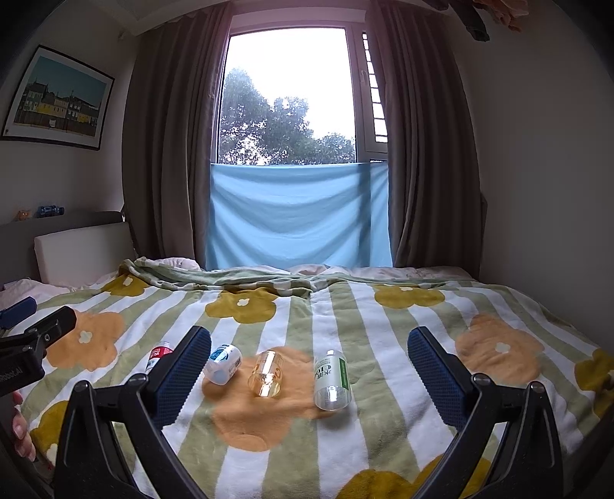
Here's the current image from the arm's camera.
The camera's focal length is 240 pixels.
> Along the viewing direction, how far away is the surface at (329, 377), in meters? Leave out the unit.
0.35
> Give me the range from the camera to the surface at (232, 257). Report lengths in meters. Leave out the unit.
1.37
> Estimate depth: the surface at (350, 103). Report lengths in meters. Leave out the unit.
1.21
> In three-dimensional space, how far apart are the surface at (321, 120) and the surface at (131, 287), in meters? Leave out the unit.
1.33
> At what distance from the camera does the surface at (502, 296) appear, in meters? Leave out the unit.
0.57
